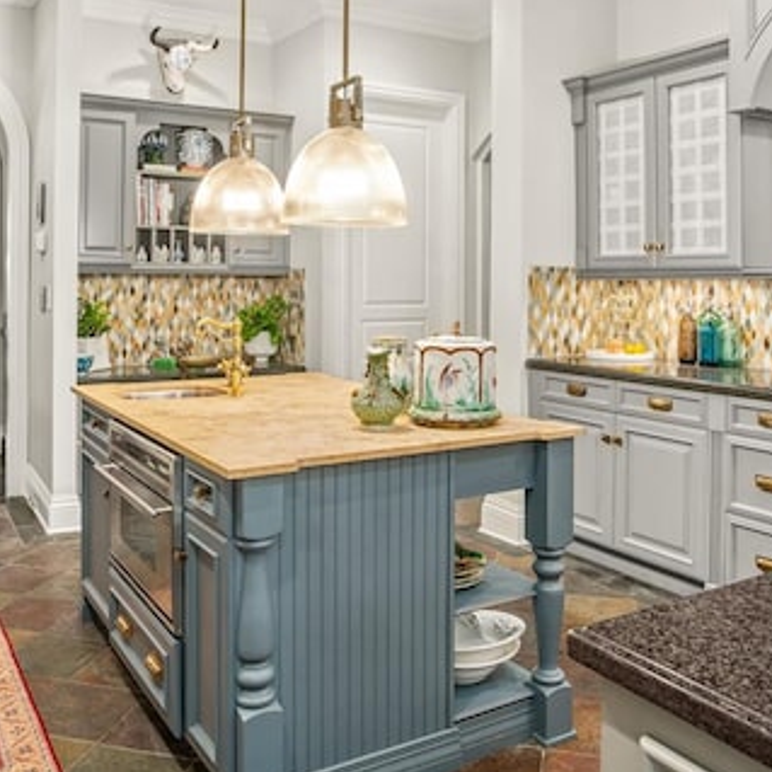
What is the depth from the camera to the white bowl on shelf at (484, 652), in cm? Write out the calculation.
Opposite edges: (481, 609), (481, 682)
True size across the line of sight: about 21.1 cm
Apparent size = 682 - 609 = 73 px
Focal length: about 930 px
Distance from the camera = focal length * true size / apparent size = 930 * 21.1 / 73 = 268.8 cm
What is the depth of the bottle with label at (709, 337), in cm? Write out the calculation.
Opposite edges: (708, 309), (707, 366)
True size across the line of sight: about 26.7 cm
Apparent size = sqrt((708 - 707)^2 + (366 - 309)^2) = 57 px
Distance from the camera = focal length * true size / apparent size = 930 * 26.7 / 57 = 435.6 cm
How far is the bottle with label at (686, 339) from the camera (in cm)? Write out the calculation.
Opposite edges: (687, 313), (686, 364)
True size across the line of sight: about 24.3 cm
Apparent size = sqrt((687 - 686)^2 + (364 - 313)^2) = 51 px
Distance from the camera = focal length * true size / apparent size = 930 * 24.3 / 51 = 443.1 cm
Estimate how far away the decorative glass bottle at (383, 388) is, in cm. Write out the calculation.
Opposite edges: (391, 340), (373, 428)
True size across the line of sight: about 24.9 cm
Apparent size = sqrt((391 - 373)^2 + (428 - 340)^2) = 90 px
Distance from the camera = focal length * true size / apparent size = 930 * 24.9 / 90 = 257.3 cm
